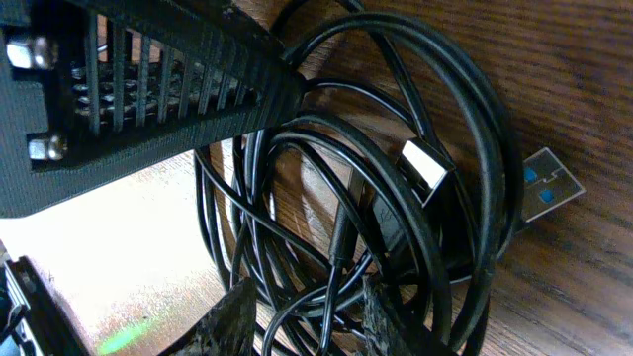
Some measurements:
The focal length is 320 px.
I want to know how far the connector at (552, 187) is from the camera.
74 millimeters
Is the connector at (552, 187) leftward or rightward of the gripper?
right
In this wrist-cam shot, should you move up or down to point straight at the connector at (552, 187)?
up
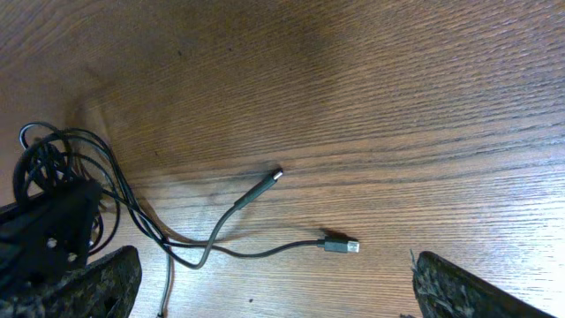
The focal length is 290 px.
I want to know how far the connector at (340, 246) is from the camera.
195 millimeters
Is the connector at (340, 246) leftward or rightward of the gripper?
right
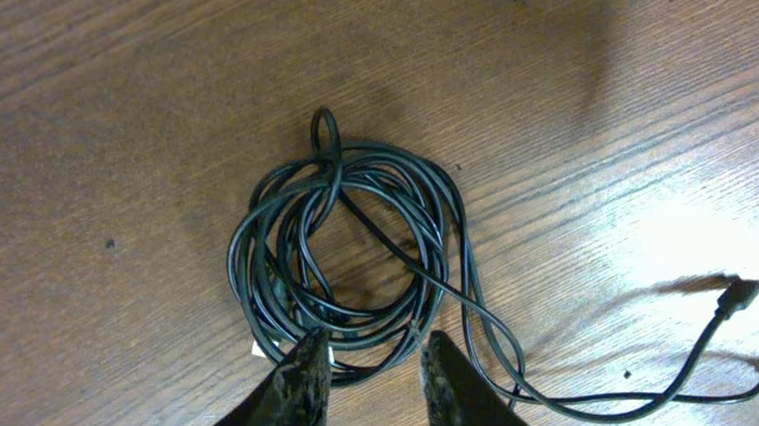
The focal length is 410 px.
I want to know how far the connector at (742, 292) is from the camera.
228 millimeters
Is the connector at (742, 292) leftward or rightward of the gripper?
right
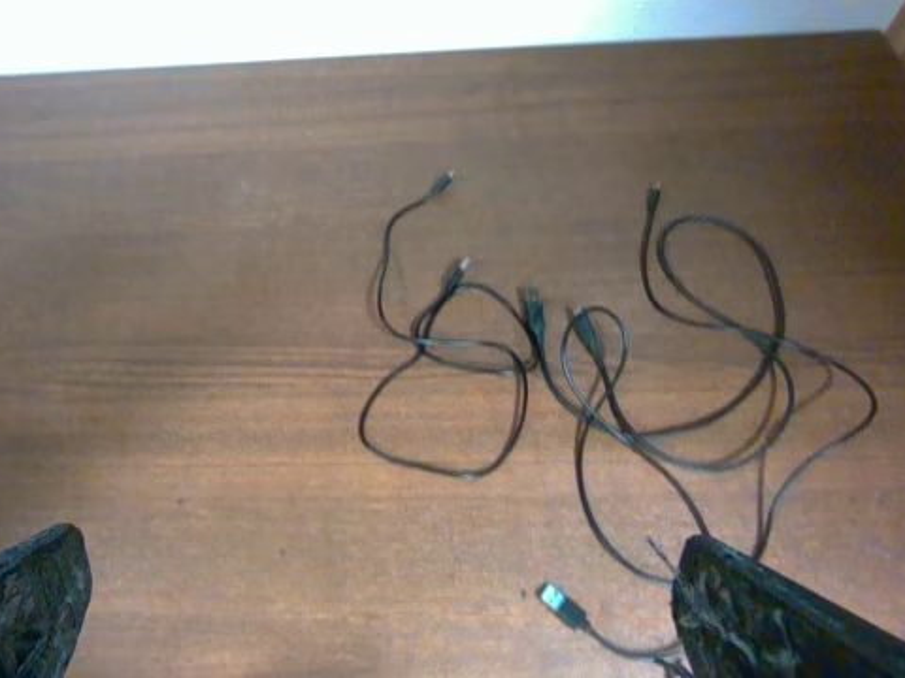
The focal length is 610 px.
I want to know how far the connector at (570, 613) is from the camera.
410 millimeters
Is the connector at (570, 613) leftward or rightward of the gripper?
right
